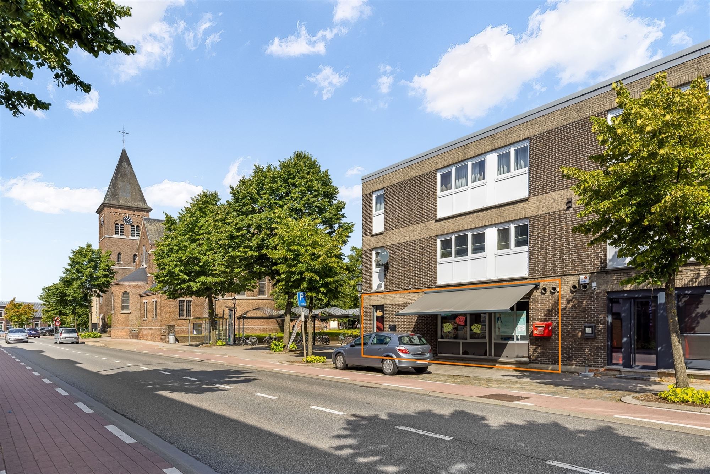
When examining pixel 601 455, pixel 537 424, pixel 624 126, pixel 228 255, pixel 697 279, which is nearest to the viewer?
pixel 601 455

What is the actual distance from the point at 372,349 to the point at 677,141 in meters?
12.3

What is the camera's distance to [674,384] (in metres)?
13.2

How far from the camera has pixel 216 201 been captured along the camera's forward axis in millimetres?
44031

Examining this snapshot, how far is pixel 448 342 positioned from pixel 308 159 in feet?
59.2

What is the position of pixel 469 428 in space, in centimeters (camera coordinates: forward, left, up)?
(950, -205, -342)

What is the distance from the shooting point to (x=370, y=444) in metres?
8.23

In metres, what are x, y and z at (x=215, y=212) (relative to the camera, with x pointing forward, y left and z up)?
(41.84, 11.03, 1.93)

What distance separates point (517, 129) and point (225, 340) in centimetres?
3171

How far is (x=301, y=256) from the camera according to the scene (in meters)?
25.2

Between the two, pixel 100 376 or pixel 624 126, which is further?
pixel 100 376

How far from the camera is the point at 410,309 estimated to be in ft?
75.3

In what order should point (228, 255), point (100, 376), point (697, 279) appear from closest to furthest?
point (697, 279) → point (100, 376) → point (228, 255)

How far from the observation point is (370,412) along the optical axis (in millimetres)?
11242

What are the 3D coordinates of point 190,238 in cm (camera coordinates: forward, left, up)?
(4053, 1256, -11)

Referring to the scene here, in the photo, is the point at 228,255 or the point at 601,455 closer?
the point at 601,455

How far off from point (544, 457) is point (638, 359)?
1141 cm

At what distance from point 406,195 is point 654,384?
1423cm

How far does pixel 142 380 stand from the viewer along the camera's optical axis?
17625 millimetres

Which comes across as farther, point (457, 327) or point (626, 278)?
point (457, 327)

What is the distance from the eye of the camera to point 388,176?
90.7 ft

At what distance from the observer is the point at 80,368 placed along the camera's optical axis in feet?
75.8

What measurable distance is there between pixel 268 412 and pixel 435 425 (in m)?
3.59
